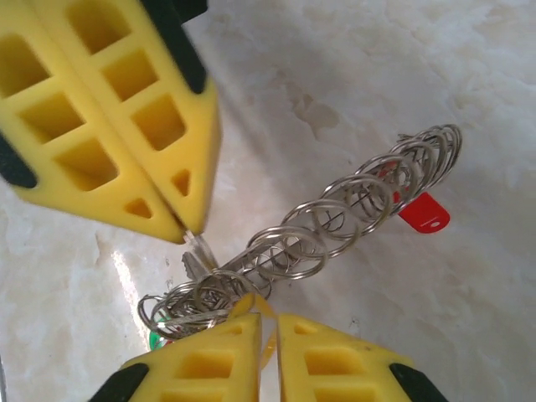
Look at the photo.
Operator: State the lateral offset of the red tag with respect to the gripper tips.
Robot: right 0.098 m
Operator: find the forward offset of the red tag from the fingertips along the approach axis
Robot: 0.115 m
